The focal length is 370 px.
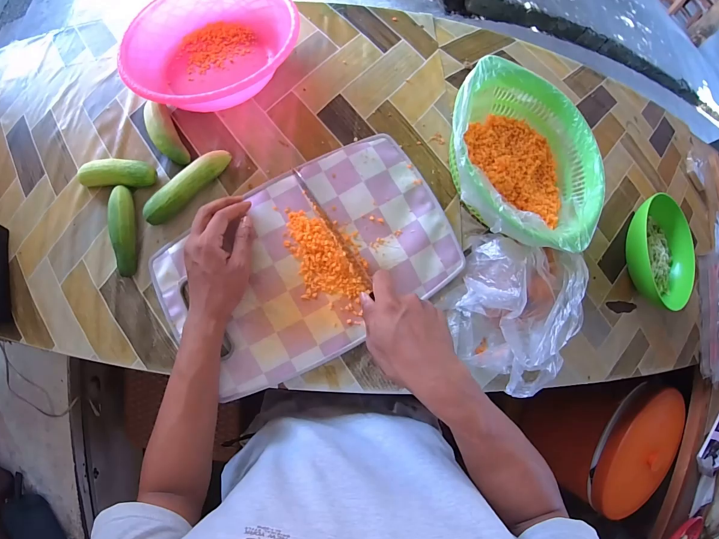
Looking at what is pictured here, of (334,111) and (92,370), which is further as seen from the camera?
(92,370)

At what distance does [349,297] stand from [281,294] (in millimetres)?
79

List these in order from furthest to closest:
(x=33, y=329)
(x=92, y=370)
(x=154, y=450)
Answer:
1. (x=92, y=370)
2. (x=33, y=329)
3. (x=154, y=450)

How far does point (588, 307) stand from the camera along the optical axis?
51.5 centimetres

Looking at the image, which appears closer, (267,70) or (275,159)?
(267,70)

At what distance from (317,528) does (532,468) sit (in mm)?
220

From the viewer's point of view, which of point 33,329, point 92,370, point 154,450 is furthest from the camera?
point 92,370

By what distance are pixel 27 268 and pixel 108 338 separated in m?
0.184

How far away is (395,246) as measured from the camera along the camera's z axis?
0.448 metres

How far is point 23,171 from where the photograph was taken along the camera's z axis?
0.392 metres

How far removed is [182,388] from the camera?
1.135 feet

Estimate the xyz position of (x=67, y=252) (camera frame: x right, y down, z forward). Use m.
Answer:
(-0.398, -0.023, 0.393)

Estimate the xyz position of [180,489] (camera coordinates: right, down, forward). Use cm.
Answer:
(-18.2, 24.7, 31.9)

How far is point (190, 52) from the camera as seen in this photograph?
17.92 inches

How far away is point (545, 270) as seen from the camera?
0.450 metres

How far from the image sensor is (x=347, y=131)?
47.8 centimetres

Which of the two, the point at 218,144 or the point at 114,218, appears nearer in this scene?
the point at 114,218

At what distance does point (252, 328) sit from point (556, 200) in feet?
1.440

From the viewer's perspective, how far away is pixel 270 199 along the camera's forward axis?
44.0cm

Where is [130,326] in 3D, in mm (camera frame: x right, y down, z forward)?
(-285, 75, 399)

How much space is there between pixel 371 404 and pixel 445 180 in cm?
33.4

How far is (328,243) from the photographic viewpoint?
0.432 m

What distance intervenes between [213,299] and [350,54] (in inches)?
16.22
